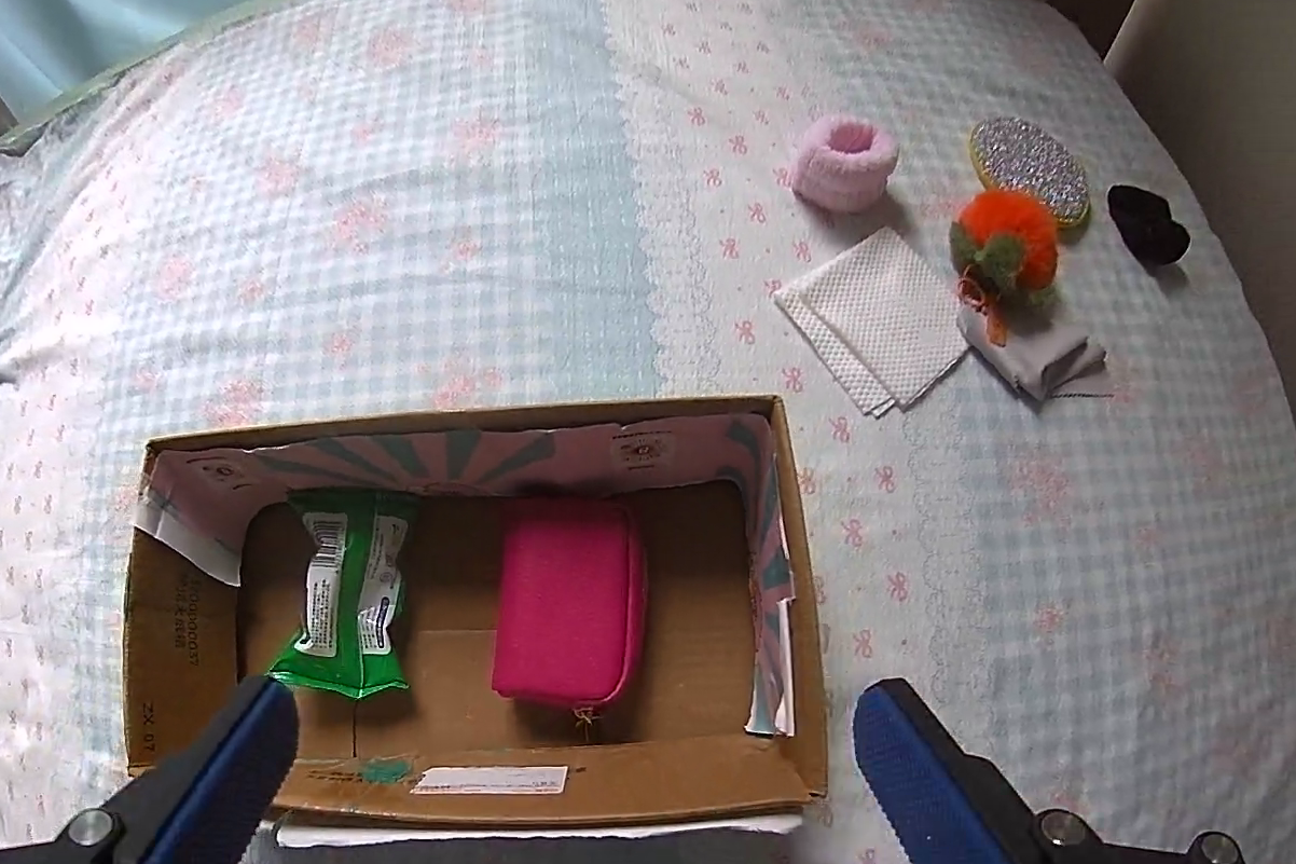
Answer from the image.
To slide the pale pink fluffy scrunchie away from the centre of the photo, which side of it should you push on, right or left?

left

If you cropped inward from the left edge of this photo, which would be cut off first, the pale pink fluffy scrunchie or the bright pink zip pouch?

the bright pink zip pouch

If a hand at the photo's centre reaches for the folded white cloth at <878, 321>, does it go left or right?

right

